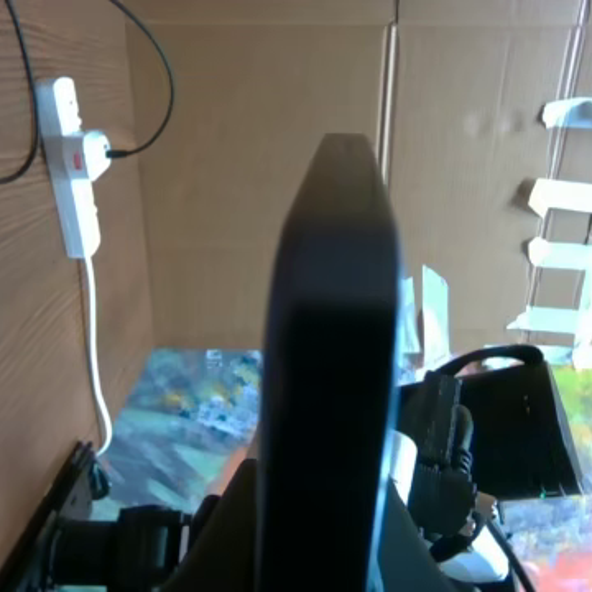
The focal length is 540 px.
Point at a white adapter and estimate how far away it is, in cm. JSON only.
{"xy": [76, 148], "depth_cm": 58.9}
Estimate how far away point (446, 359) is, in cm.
110.0
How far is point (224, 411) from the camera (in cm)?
117.1
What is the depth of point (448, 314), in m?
1.07
